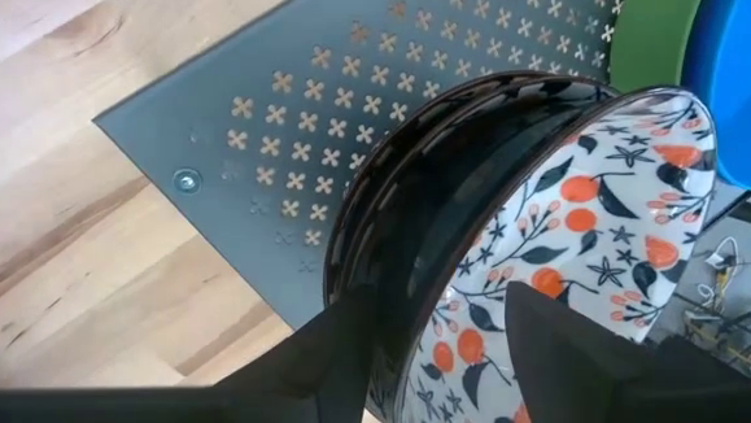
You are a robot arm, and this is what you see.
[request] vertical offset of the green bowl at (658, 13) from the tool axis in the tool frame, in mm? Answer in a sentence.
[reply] The up/down offset of the green bowl at (658, 13) from the tool axis, in the gripper's own frame, is 76 mm up.
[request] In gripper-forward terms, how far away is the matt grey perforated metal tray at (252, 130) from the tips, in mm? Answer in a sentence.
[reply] In the pointing direction, the distance still to close between the jaws and the matt grey perforated metal tray at (252, 130) is 55 mm.
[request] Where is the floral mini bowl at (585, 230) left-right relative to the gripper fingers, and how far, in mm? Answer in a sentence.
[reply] Relative to the jaws, the side-to-side position of the floral mini bowl at (585, 230) is 57 mm to the right.
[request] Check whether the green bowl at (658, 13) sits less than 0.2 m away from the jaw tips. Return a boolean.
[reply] true
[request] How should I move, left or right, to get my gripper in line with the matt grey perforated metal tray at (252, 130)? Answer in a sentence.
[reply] The matt grey perforated metal tray at (252, 130) is positioned to the gripper's left.
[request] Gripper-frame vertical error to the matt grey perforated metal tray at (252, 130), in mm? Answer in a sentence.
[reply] The gripper's vertical error to the matt grey perforated metal tray at (252, 130), expressed in its own frame, is 36 mm up.
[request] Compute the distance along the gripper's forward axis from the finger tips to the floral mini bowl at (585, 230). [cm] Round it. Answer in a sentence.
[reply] For the fingertips to be even with the floral mini bowl at (585, 230), the arm must advance 5 cm.
